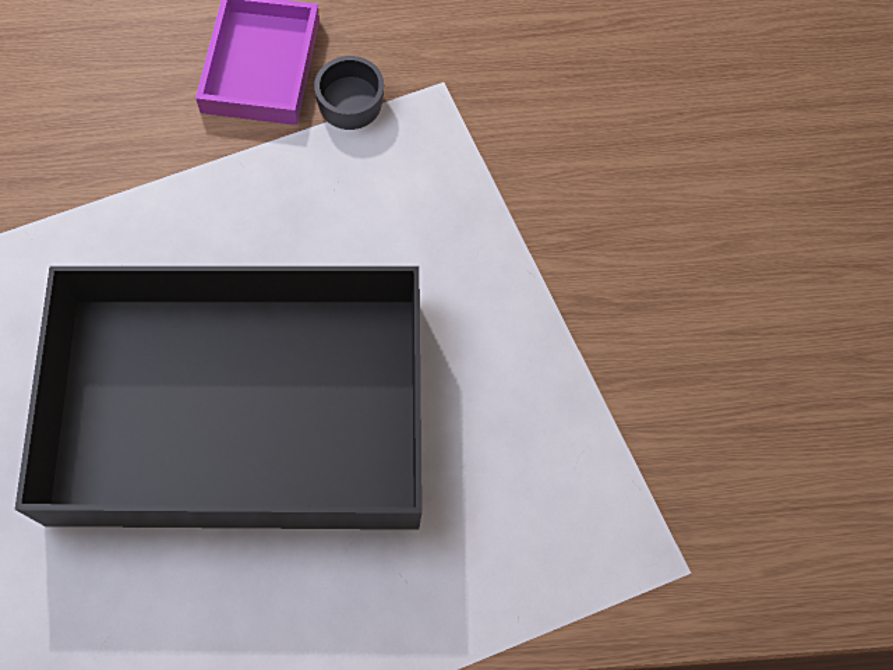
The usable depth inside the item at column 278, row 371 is 5.4cm.
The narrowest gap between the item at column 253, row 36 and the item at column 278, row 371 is 15.3cm.
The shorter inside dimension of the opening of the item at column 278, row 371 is 16.3cm.
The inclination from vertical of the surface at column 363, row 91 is 89°.
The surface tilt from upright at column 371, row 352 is 90°.
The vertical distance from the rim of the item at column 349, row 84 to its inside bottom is 2.0cm.
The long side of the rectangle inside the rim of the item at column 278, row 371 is 25.0cm.
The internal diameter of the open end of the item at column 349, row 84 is 4.7cm.
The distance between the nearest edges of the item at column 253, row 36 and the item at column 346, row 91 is 1.1cm.
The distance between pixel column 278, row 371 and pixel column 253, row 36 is 29.7cm.
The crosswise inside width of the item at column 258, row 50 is 7.1cm.
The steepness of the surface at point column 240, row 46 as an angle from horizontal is 0°.
